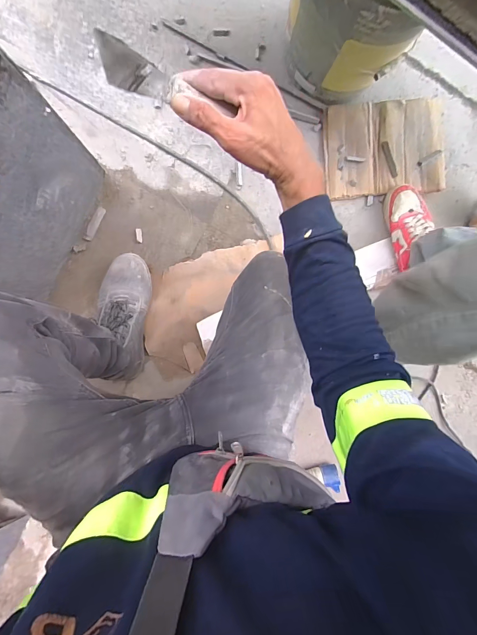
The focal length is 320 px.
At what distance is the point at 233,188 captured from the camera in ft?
2.60

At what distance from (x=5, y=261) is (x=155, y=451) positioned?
41.2 centimetres

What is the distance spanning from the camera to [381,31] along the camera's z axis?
55.6 cm

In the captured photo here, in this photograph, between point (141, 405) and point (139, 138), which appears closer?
point (141, 405)

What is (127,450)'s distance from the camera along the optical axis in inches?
15.98

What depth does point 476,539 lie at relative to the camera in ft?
0.56

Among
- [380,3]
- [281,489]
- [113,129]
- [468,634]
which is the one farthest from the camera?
[113,129]

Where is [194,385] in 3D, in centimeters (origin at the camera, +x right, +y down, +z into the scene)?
(-6.6, 10.3, 48.0)

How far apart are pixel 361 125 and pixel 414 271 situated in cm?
55.8

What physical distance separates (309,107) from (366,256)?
404mm

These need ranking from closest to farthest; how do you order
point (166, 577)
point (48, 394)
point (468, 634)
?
1. point (468, 634)
2. point (166, 577)
3. point (48, 394)

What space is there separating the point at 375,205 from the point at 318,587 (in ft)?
2.77

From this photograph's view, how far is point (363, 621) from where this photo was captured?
0.15m

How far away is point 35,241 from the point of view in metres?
0.60

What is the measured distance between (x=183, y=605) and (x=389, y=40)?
0.83 meters

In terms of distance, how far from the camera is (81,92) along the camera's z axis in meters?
0.74

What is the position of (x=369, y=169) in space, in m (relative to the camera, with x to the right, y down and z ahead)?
(0.340, -0.383, 0.822)

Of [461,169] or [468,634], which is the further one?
[461,169]

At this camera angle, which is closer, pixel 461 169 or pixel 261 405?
pixel 261 405

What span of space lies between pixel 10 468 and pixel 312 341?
1.133 feet

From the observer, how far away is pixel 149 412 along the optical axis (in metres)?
0.44

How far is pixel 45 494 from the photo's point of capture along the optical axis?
0.36 metres

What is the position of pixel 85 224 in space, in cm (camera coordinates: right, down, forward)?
(-36.1, -21.9, 74.9)
